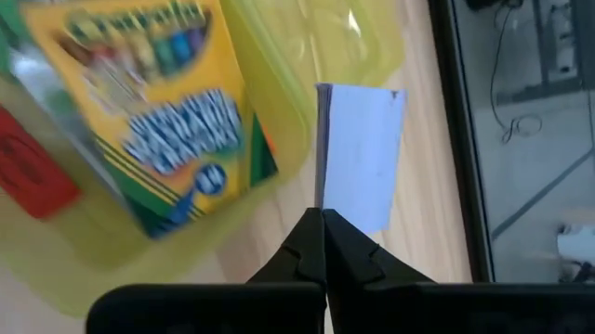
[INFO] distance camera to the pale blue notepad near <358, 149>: 134 millimeters
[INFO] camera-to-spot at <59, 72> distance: 113 millimeters
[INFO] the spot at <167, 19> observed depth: 131 millimeters
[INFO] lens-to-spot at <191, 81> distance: 140 millimeters
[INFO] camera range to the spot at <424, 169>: 327 millimeters
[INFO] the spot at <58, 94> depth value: 133 millimeters
